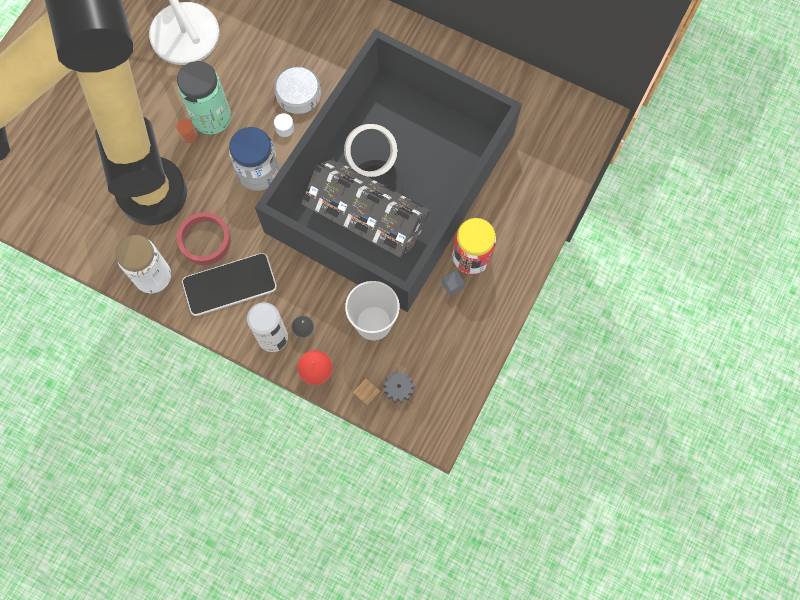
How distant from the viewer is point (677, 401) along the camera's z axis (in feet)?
7.77

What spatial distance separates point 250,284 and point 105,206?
12.30 inches

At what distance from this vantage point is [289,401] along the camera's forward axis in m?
2.36

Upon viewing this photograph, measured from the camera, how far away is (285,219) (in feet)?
5.26

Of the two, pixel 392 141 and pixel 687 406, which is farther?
pixel 687 406

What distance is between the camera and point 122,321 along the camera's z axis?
2.42m

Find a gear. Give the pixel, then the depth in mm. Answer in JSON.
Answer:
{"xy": [400, 391], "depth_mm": 1622}

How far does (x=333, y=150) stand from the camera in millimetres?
1769

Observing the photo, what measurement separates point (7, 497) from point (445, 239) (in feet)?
4.40

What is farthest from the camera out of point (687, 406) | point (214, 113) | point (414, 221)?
point (687, 406)

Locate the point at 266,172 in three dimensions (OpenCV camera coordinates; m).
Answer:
(-0.237, -0.226, 1.686)

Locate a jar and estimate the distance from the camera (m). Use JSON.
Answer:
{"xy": [203, 97], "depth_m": 1.651}

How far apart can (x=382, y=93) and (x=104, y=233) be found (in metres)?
0.58

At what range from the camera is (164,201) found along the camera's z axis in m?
1.70

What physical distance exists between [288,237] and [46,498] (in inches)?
42.61

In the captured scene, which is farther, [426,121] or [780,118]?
[780,118]

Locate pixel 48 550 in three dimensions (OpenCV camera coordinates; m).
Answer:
(-0.834, 0.595, 2.258)

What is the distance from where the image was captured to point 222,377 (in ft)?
7.81

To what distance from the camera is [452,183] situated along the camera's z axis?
1.75 meters
